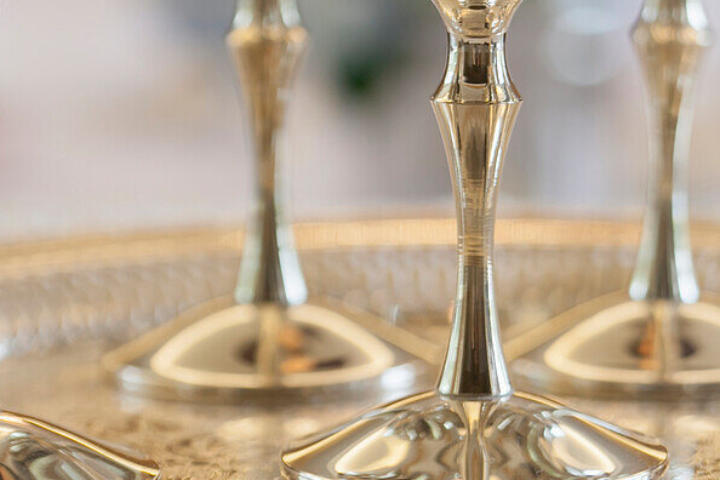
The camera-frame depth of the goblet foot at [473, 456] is 45 centimetres.
